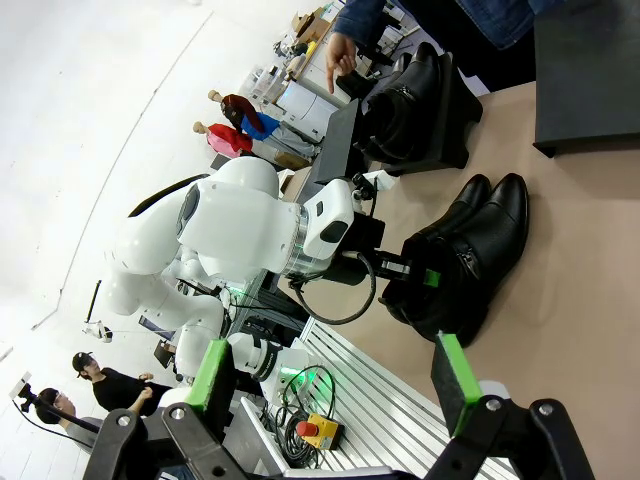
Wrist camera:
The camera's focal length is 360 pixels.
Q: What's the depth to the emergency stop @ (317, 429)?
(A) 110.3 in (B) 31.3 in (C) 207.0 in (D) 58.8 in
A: B
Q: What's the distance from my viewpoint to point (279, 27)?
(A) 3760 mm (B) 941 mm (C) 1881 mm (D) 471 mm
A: A
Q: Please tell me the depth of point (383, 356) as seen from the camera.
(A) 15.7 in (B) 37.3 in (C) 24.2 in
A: C
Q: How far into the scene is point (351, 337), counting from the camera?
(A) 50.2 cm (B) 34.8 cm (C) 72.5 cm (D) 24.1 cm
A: C
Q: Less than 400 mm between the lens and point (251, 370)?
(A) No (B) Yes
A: A
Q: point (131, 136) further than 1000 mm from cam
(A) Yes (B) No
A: A
